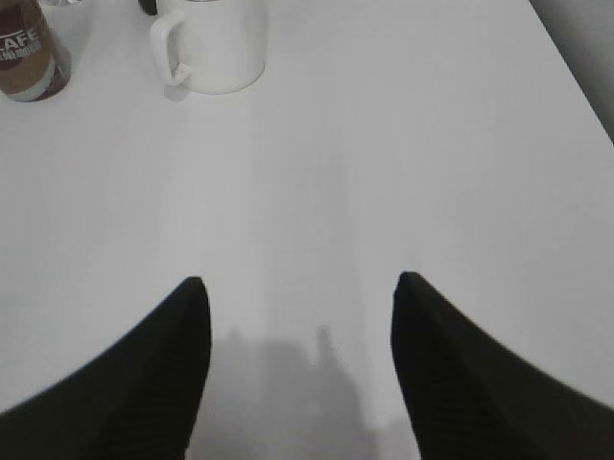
To pan the camera from the bottle near x=35, y=66 toward the white mug, which way should it turn, right or left?
=> Right.
Does nudging the bottle near x=35, y=66 on its right side, as the camera sees it, move it closer or farther, relative to the white mug?
=> Farther.
